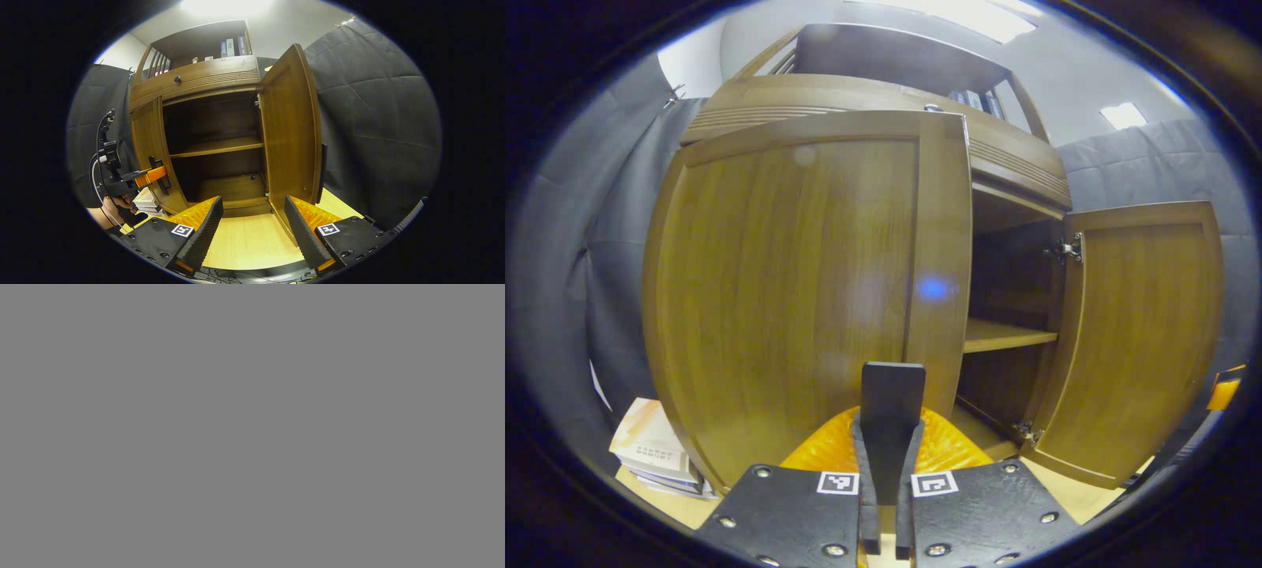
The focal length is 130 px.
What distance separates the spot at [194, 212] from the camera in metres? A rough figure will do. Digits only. 0.10
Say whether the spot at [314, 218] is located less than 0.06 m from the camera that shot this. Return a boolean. false
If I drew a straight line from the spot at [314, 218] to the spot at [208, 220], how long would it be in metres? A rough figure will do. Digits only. 0.09
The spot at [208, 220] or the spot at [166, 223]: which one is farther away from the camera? spot at [208, 220]
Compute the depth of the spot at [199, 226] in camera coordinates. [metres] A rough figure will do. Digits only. 0.07
